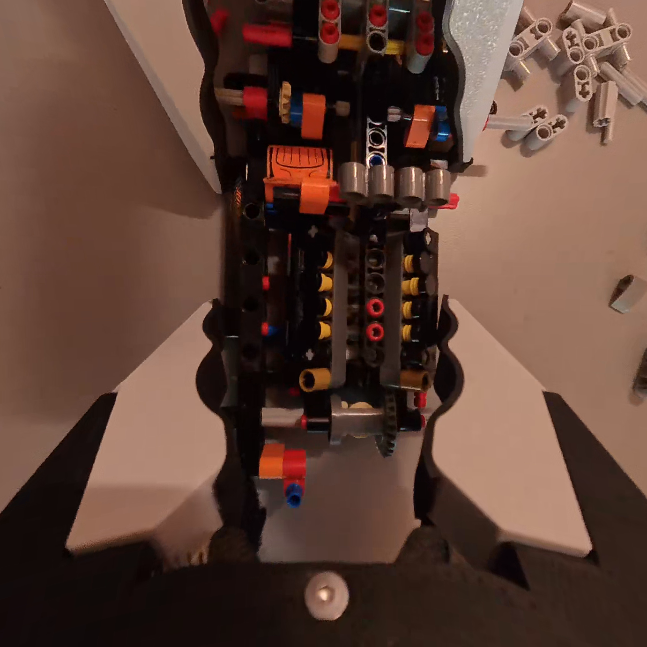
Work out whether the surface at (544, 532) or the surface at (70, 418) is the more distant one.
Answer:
the surface at (70, 418)
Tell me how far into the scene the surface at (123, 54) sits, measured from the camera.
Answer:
0.158 m
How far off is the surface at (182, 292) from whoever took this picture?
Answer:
0.155 m
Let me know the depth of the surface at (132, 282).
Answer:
0.154 m
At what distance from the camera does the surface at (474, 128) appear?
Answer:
0.129 m
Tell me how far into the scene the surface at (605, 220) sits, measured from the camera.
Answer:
0.166 m
